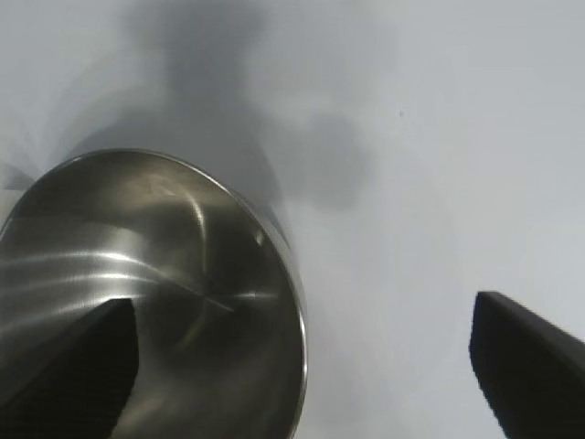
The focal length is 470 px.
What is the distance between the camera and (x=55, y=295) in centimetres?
28.2

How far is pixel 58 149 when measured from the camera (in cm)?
33.9

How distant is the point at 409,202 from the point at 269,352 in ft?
0.402

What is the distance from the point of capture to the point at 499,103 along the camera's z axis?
0.867 ft

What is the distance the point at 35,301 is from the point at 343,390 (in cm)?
18.8

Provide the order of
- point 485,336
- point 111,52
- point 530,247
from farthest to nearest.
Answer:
point 111,52 → point 530,247 → point 485,336

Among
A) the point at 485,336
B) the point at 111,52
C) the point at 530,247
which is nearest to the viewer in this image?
the point at 485,336

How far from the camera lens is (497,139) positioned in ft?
0.867

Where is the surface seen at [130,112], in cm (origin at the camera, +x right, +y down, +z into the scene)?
(-11.4, -6.7, 32.5)

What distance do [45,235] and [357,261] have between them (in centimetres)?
18.2

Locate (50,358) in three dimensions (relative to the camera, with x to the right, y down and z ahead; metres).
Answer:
(-0.045, 0.028, 0.088)

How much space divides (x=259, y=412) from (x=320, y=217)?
11.8 cm

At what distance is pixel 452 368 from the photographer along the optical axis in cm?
26.9

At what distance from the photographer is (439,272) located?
0.271 metres

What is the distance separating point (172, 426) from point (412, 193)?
0.198 meters

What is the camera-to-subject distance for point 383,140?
28.0cm

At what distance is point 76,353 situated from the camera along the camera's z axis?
0.092 meters

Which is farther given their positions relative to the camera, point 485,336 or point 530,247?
point 530,247

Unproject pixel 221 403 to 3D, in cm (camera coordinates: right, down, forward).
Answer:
(-4.4, 11.7, 28.4)

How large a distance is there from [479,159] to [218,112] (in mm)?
164

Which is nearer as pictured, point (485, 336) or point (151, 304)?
point (485, 336)

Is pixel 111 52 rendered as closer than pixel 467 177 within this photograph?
No

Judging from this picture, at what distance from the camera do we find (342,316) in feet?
0.937
